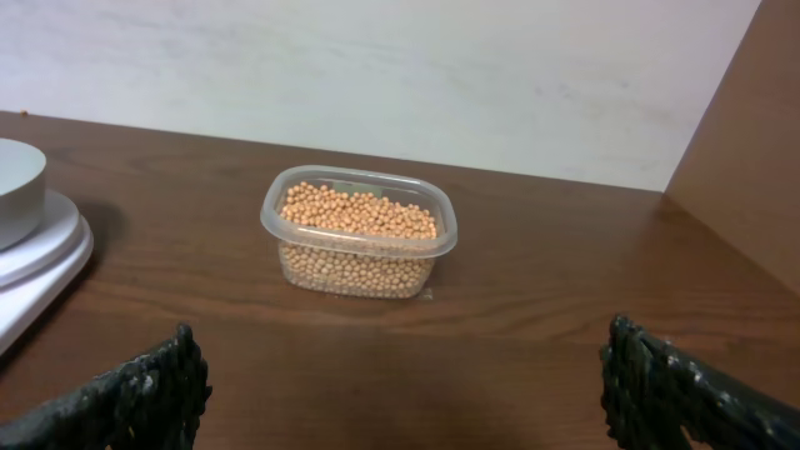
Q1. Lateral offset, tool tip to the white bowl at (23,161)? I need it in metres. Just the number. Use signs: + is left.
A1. +0.283

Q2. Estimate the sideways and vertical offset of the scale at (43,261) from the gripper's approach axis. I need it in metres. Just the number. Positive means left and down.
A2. +0.248, +0.071

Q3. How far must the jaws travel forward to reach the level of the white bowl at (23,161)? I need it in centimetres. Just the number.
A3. 22.1

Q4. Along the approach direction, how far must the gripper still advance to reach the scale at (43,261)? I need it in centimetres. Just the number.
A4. 17.1

